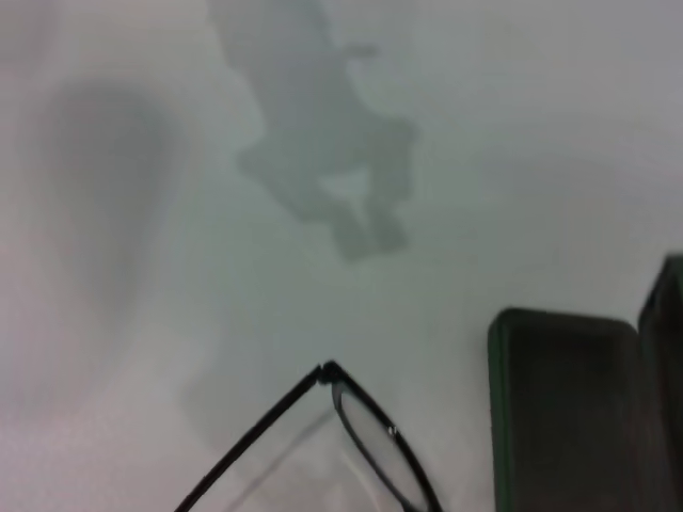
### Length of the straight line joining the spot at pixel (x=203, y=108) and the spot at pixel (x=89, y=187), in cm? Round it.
approx. 7 centimetres

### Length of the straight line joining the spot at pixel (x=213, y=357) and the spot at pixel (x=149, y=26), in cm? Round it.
approx. 20 centimetres

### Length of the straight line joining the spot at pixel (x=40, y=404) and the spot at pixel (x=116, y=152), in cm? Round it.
approx. 13 centimetres

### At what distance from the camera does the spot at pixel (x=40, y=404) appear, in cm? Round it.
approx. 27 centimetres

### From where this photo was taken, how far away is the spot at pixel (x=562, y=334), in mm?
approx. 298 millimetres

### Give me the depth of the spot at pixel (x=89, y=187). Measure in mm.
approx. 316 millimetres

